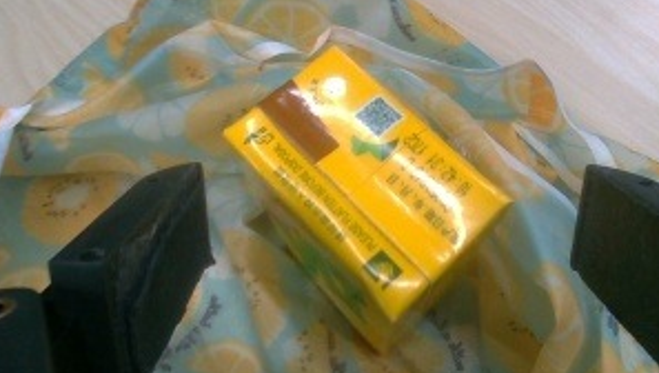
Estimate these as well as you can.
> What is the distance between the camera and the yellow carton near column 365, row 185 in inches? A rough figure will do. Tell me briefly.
Depth: 5 inches.
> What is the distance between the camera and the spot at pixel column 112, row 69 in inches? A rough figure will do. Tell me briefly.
Depth: 9 inches.
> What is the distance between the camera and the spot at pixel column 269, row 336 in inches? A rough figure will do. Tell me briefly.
Depth: 7 inches.
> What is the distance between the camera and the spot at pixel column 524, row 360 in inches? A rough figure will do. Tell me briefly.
Depth: 7 inches.
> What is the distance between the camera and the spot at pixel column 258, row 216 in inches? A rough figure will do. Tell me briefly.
Depth: 8 inches.
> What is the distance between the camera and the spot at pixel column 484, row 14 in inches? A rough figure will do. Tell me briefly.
Depth: 11 inches.
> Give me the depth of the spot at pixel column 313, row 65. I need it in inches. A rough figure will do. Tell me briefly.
Approximately 5 inches.
